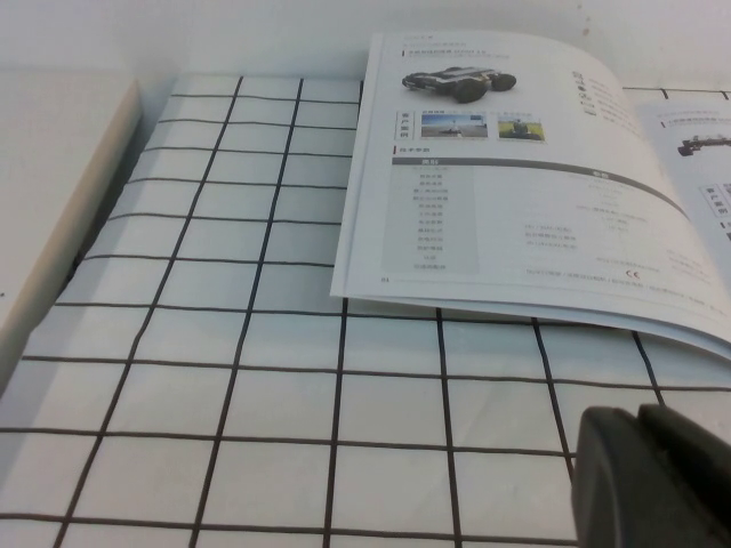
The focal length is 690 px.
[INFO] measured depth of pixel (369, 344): 0.337 meters
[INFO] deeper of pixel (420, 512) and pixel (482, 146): pixel (482, 146)
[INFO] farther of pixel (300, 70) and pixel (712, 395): pixel (300, 70)
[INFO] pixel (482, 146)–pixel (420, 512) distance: 0.222 meters
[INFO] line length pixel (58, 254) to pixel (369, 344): 0.182 meters
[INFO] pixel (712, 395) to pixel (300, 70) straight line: 0.376 meters
